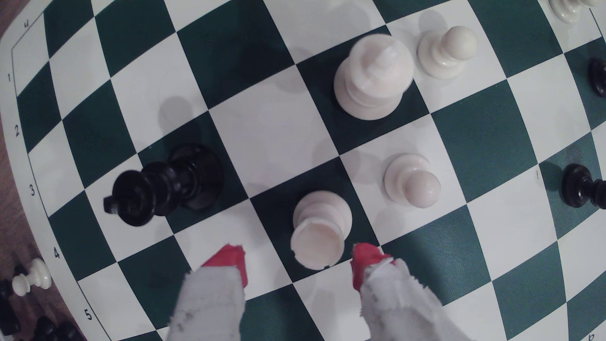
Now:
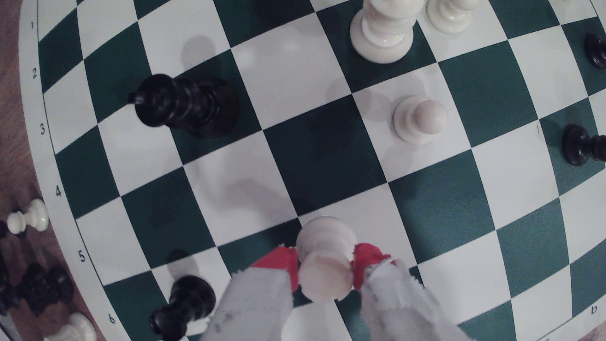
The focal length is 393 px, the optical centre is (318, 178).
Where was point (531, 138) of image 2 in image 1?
[530, 185]
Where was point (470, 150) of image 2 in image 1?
[465, 205]
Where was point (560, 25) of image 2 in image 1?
[562, 53]
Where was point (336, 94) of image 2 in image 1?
[323, 157]
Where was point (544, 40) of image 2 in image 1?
[546, 73]
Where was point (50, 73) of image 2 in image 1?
[32, 132]
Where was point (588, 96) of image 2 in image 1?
[591, 130]
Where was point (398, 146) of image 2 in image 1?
[390, 208]
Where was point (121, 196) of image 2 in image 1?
[118, 262]
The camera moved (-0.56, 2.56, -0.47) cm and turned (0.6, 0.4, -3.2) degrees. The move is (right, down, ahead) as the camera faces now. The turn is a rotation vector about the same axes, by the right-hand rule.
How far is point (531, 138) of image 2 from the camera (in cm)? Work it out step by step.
In image 1: (530, 185)
Lens distortion: too large to triangulate
Depth by eye ~ 14.0 cm
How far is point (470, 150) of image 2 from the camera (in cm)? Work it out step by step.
In image 1: (465, 205)
Lens distortion: too large to triangulate
Depth by eye ~ 14.2 cm
